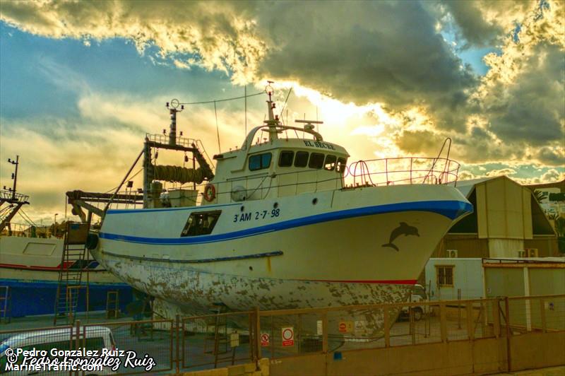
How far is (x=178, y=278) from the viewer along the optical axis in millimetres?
15469

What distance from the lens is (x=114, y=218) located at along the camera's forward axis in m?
19.0

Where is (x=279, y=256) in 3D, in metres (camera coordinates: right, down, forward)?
(-0.08, 1.82, 12.77)

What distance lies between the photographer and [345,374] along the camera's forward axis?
994 cm

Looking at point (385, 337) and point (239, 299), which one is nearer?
point (385, 337)

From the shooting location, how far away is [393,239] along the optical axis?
11.9 m

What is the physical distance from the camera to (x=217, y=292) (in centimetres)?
1414

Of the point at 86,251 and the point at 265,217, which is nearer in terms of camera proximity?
the point at 265,217

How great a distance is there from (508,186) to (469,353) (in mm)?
24290

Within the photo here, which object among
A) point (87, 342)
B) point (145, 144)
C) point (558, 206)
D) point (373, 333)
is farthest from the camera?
point (558, 206)

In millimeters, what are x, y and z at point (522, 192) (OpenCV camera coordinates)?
(16864, 322, 33812)

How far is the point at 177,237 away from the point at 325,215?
19.1 feet

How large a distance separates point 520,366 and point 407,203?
5.09 metres

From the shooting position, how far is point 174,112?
851 inches

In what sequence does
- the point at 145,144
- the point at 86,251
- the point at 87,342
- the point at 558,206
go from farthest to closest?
the point at 558,206
the point at 86,251
the point at 145,144
the point at 87,342

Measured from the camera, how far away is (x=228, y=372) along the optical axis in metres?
9.02

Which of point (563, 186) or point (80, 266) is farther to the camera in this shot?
point (563, 186)

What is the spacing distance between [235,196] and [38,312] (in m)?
14.3

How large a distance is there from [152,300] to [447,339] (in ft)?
36.1

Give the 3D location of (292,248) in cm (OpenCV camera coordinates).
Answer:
(27, 157, 1256)

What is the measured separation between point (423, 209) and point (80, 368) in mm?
7988

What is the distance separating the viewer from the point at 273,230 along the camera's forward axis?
12898 mm

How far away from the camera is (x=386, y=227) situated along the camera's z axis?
11.7 meters
